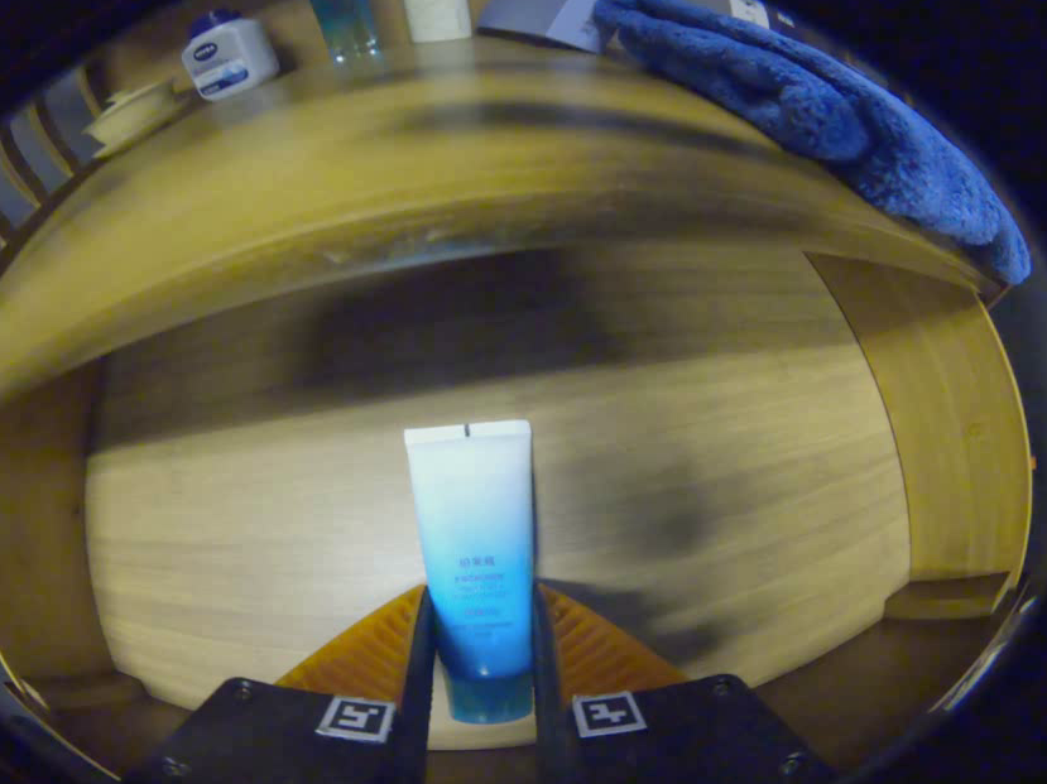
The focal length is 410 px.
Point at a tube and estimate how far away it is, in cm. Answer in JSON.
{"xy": [475, 537], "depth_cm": 12.8}
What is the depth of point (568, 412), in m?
0.18
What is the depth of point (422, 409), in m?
0.18
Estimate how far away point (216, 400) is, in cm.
18.6
